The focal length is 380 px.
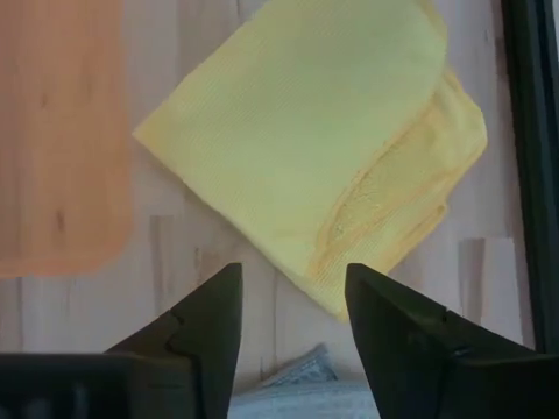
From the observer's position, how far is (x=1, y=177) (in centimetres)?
21.4

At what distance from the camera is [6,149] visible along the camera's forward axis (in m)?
0.22

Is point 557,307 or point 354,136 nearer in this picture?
point 354,136

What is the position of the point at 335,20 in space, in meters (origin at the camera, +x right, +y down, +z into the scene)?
(0.033, -0.113, 0.227)

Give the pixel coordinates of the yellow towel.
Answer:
(327, 151)

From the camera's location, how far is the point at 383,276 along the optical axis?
9.7 centimetres

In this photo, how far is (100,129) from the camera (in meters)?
0.23

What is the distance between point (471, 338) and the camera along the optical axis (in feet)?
0.21

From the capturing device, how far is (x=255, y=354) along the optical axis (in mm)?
231

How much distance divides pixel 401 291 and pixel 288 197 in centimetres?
14.6

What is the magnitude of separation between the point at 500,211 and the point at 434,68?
10.8cm

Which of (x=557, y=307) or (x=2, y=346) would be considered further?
(x=557, y=307)

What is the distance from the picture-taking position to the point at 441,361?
0.200ft

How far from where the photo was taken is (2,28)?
221 mm

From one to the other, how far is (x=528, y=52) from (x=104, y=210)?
0.961 ft

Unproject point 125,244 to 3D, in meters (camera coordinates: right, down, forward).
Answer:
(-0.094, 0.022, 0.223)

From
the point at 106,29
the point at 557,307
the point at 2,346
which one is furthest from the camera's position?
the point at 557,307

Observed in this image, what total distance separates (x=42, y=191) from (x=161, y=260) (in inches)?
3.23
